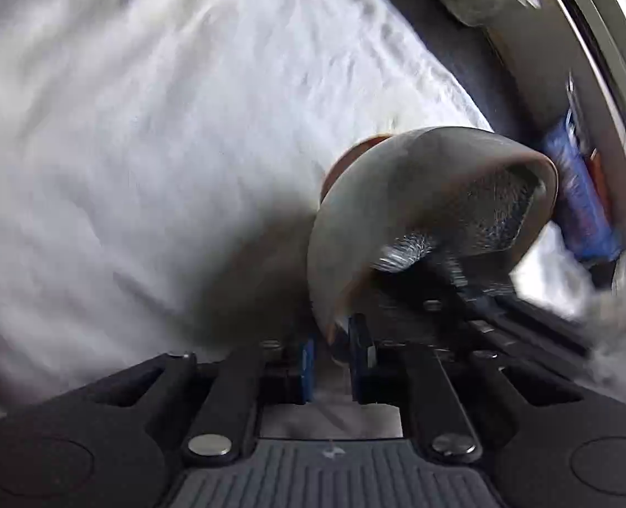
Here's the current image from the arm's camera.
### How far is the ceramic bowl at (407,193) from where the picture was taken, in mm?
112 mm

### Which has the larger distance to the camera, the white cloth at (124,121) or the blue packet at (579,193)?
the blue packet

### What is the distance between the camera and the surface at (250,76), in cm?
18.3 cm

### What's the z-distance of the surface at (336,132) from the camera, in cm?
21.3 cm

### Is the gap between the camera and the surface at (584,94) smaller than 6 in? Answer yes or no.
no

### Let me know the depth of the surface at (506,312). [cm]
17.0 cm

